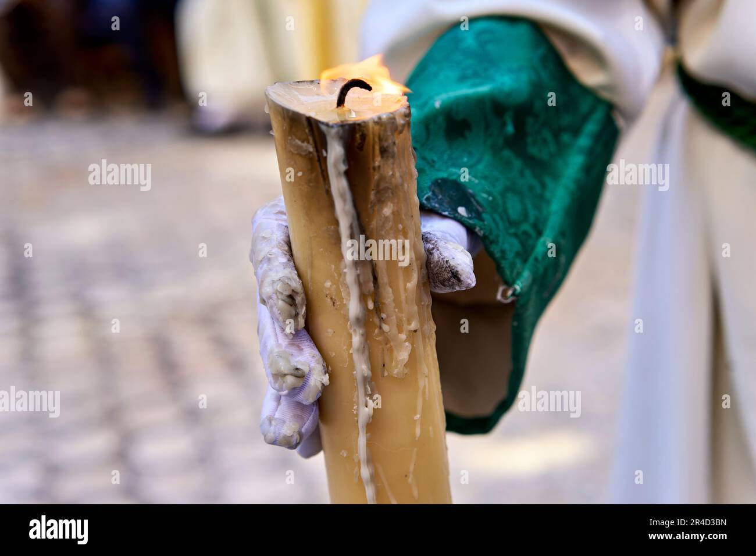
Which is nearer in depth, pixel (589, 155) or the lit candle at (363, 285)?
the lit candle at (363, 285)
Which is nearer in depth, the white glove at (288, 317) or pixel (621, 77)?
the white glove at (288, 317)
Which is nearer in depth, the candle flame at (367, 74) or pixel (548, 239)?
the candle flame at (367, 74)
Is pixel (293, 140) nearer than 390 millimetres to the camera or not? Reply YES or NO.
NO
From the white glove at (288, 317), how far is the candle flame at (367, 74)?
roughly 0.127 metres
